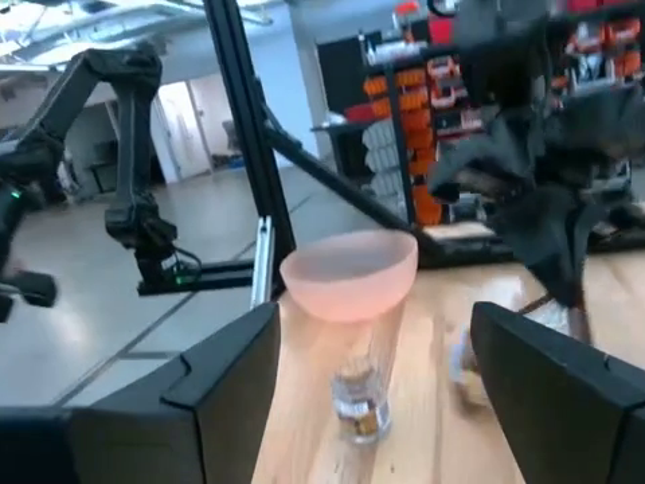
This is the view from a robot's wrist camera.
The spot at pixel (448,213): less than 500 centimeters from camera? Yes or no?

yes

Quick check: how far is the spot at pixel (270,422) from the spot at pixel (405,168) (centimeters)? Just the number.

238.3

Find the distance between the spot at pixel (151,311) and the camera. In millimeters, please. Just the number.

2903

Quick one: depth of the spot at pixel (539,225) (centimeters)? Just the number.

29.7

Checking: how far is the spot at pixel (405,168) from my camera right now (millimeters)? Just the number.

2617

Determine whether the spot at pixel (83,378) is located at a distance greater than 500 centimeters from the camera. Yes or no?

no

